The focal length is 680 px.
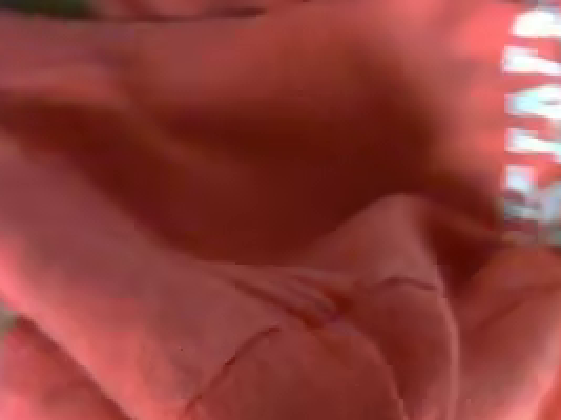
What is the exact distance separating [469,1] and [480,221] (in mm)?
86

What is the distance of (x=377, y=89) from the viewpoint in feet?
0.84

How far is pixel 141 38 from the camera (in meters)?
0.24

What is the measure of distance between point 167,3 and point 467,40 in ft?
0.36

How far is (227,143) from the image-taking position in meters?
0.25

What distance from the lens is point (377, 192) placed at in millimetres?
262

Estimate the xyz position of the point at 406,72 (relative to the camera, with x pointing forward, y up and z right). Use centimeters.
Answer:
(25.7, 5.1, 4.8)

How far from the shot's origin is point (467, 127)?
10.47 inches

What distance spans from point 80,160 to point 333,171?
0.09 metres

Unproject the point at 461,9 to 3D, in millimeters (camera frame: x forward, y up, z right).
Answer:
(257, 76, 68)

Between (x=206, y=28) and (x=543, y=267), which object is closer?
(x=206, y=28)

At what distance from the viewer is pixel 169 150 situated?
0.801 feet

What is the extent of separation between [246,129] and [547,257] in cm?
13.5

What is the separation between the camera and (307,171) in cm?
25.6

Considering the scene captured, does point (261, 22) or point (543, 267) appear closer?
point (261, 22)

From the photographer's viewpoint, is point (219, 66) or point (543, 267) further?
point (543, 267)

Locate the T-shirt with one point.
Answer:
(360, 295)

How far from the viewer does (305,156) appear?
0.26 metres
